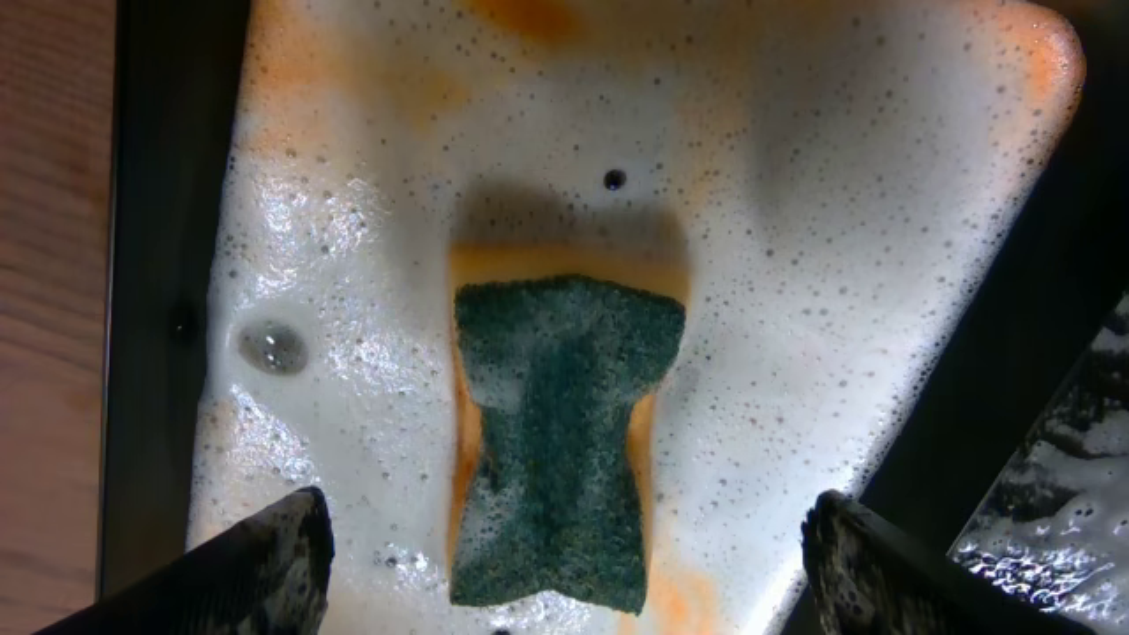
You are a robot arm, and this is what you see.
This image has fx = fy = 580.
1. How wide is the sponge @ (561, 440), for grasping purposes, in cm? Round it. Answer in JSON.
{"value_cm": 5}
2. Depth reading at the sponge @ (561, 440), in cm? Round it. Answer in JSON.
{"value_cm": 13}
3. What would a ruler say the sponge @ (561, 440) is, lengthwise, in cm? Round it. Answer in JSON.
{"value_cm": 8}
